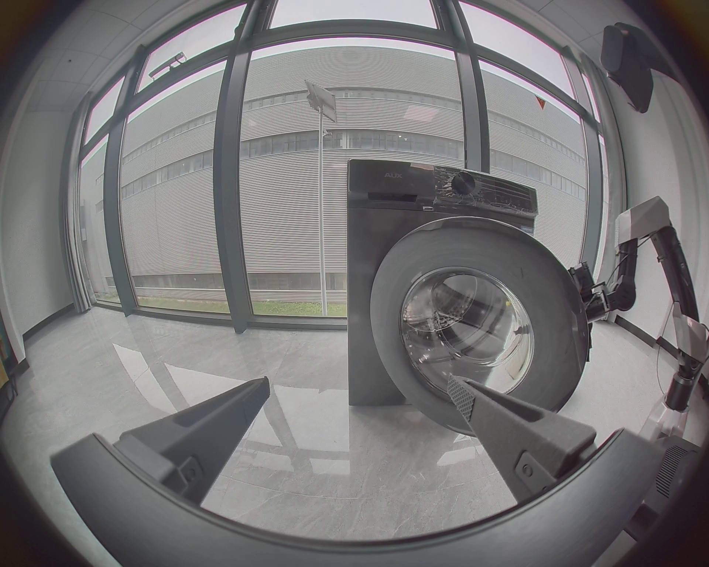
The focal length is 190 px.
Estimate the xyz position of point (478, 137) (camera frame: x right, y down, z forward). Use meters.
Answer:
(0.712, -0.835, 0.805)

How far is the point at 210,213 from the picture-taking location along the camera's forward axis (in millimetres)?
1052

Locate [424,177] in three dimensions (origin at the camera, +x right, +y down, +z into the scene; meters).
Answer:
(0.172, -0.258, 0.416)

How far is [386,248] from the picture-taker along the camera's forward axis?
477 millimetres

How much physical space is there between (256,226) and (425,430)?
1346 millimetres

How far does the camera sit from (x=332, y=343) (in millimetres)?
1096

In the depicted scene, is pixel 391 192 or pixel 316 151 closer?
pixel 391 192

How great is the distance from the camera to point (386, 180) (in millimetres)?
419

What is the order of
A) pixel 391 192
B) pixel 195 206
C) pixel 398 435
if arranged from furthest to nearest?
pixel 195 206 > pixel 398 435 > pixel 391 192

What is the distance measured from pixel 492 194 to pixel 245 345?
1.346 meters

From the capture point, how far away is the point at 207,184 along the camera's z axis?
989 millimetres

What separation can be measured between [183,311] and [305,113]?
1.745 metres

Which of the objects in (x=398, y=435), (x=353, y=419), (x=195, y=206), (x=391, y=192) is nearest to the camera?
(x=391, y=192)

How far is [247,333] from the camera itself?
3.815 ft

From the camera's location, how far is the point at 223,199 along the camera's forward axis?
90.3cm

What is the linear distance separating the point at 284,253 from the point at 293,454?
102.5 cm

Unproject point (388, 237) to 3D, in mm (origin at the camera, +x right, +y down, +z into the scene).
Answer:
(87, -115, 467)

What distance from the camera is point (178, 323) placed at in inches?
47.07

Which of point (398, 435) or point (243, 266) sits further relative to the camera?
point (243, 266)

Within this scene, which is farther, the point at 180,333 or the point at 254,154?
the point at 180,333

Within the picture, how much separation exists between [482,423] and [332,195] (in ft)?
3.744

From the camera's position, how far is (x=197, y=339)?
40.68 inches

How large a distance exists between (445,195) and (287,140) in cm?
100.9
